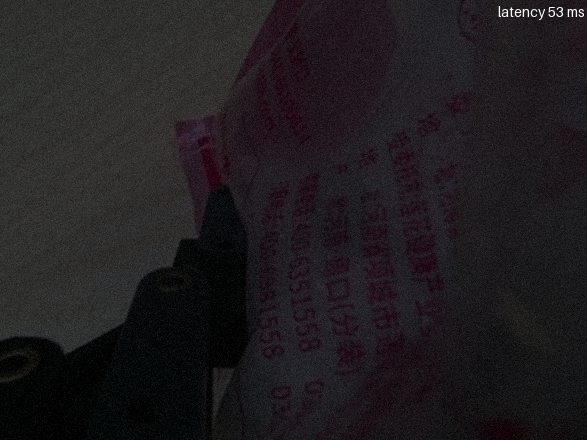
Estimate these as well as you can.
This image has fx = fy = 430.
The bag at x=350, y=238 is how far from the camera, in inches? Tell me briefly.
The bag at x=350, y=238 sits about 3.1 inches away.
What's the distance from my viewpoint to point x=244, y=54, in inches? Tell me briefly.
Somewhere near 8.0 inches.
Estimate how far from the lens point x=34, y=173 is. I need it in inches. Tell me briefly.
Roughly 6.6 inches.
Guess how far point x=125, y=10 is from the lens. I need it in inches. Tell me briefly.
I'd say 9.0 inches.
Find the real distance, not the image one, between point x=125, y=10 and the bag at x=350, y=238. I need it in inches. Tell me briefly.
Just about 8.5 inches.
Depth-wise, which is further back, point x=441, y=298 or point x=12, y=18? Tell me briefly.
point x=12, y=18
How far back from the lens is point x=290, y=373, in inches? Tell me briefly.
Its depth is about 2.7 inches.
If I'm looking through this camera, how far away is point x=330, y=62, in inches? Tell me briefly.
3.8 inches.
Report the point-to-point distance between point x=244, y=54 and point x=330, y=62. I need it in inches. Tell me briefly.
About 4.7 inches.
